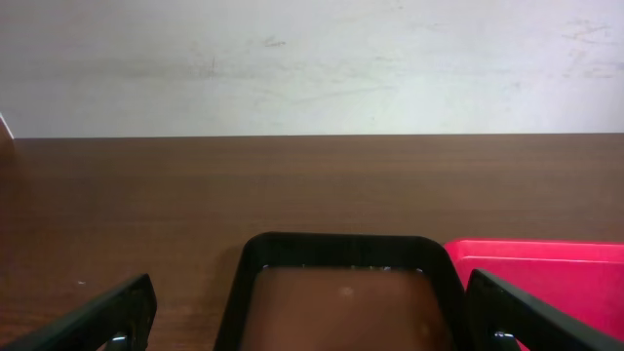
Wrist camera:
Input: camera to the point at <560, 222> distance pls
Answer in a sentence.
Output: It's 39.2 cm away.
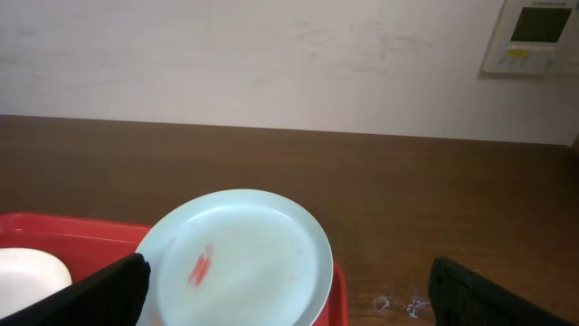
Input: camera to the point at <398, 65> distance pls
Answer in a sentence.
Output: It's 55.4 cm away.
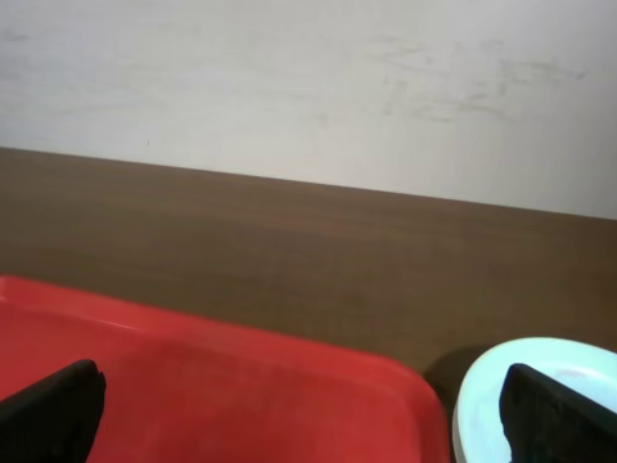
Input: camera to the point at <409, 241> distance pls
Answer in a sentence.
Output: It's 49.9 cm away.
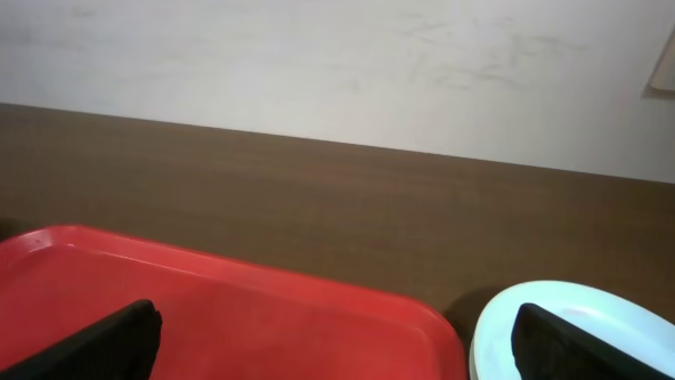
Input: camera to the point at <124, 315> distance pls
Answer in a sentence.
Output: It's 8.2 cm away.
